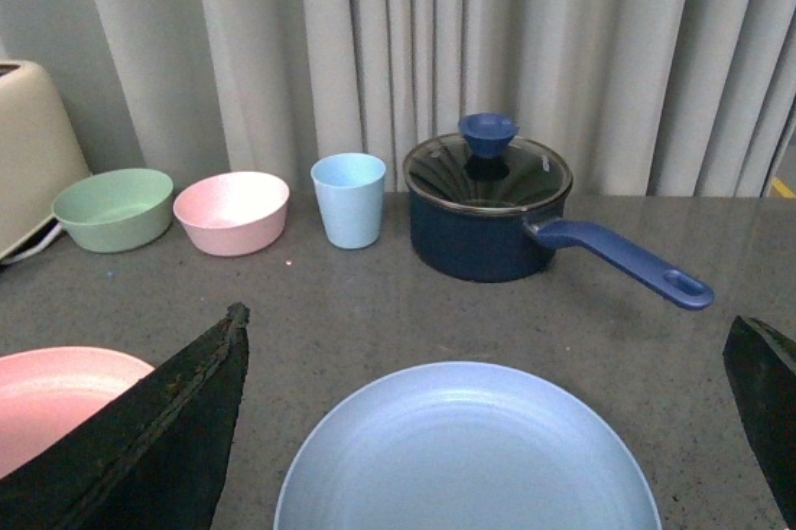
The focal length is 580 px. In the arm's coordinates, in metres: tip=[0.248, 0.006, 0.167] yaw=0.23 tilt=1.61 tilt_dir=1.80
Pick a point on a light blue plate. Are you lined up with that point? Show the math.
Light blue plate: pixel (464, 457)
Spot straight below the gripper: below the picture
Gap right in the picture: about 0.003 m
Gap up in the picture: about 0.181 m
Picture right, in the arm's axes = (cos(yaw), sin(yaw)) = (cos(0.23), sin(0.23)) = (0.974, 0.228)
Picture up, in the arm's axes = (-sin(yaw), cos(yaw)) = (-0.228, 0.974)
Move = gap right * picture right + gap up * picture up = 0.003 * (0.974, 0.228) + 0.181 * (-0.228, 0.974) = (-0.038, 0.177) m
Target = tip + move = (0.248, 0.006) + (-0.038, 0.177) = (0.210, 0.183) m
Length of the move = sqrt((-0.038)^2 + 0.177^2) = 0.181 m
Lined up (within 0.02 m)? 0.181 >= 0.02, so no
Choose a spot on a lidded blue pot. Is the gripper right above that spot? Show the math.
Lidded blue pot: pixel (484, 218)
Spot straight below the gripper: below the picture
Gap right in the picture: about 0.028 m
Gap up in the picture: about 0.371 m
Picture right, in the arm's axes = (cos(yaw), sin(yaw)) = (cos(0.23), sin(0.23)) = (0.974, 0.228)
Picture up, in the arm's axes = (-sin(yaw), cos(yaw)) = (-0.228, 0.974)
Move = gap right * picture right + gap up * picture up = 0.028 * (0.974, 0.228) + 0.371 * (-0.228, 0.974) = (-0.057, 0.368) m
Target = tip + move = (0.248, 0.006) + (-0.057, 0.368) = (0.191, 0.374) m
Length of the move = sqrt((-0.057)^2 + 0.368^2) = 0.372 m
Lined up (within 0.02 m)? 0.372 >= 0.02, so no
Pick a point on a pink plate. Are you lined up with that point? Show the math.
Pink plate: pixel (38, 406)
Spot straight below the gripper: below the picture
Gap right in the picture: about -0.300 m
Gap up in the picture: about 0.212 m
Picture right, in the arm's axes = (cos(yaw), sin(yaw)) = (cos(0.23), sin(0.23)) = (0.974, 0.228)
Picture up, in the arm's axes = (-sin(yaw), cos(yaw)) = (-0.228, 0.974)
Move = gap right * picture right + gap up * picture up = -0.300 * (0.974, 0.228) + 0.212 * (-0.228, 0.974) = (-0.341, 0.138) m
Target = tip + move = (0.248, 0.006) + (-0.341, 0.138) = (-0.093, 0.144) m
Length of the move = sqrt((-0.341)^2 + 0.138^2) = 0.368 m
Lined up (within 0.02 m)? 0.368 >= 0.02, so no
